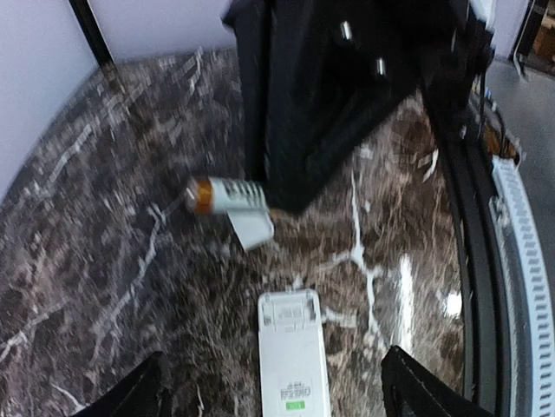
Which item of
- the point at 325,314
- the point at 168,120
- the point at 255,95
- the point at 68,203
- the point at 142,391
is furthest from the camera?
the point at 168,120

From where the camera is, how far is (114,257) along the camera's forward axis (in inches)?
12.09

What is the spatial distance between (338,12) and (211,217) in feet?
0.890

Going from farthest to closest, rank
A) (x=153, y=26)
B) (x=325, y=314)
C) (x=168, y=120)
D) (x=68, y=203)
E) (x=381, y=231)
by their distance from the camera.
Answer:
(x=153, y=26)
(x=168, y=120)
(x=68, y=203)
(x=381, y=231)
(x=325, y=314)

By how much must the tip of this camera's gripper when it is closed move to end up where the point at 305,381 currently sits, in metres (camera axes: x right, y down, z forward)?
(0.026, 0.084, 0.118)

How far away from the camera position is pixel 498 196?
295 millimetres

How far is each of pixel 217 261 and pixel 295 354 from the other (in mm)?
121

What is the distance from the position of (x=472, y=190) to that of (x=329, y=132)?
1.000ft

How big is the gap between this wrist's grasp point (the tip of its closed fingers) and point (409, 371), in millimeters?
44

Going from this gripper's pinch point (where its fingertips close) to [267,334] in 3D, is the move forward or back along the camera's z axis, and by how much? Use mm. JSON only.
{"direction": "forward", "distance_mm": 144}

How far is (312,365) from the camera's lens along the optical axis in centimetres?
21.8

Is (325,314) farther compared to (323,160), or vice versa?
(325,314)

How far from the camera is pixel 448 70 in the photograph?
9.2cm

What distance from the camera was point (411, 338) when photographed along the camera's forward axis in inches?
9.17

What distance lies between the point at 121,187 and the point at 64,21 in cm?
52.3

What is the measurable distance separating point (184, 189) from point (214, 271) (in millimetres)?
114

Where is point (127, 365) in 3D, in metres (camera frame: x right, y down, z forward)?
(-0.141, 0.152, 0.241)

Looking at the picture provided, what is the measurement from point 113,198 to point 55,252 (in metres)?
0.109

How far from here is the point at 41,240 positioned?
1.083ft

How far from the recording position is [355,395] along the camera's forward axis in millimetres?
213

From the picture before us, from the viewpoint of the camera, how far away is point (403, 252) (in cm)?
27.8

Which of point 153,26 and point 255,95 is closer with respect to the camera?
point 255,95

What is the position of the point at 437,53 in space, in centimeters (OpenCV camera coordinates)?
(6.0, -5.6, 8.5)

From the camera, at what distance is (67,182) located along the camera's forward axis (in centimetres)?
38.4

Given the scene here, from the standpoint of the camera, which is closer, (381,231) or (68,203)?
(381,231)

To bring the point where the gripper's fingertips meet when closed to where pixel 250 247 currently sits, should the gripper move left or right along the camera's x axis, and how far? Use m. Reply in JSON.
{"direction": "left", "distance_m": 0.023}

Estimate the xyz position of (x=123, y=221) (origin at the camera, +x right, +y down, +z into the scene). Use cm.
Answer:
(-17.9, 1.4, 33.3)
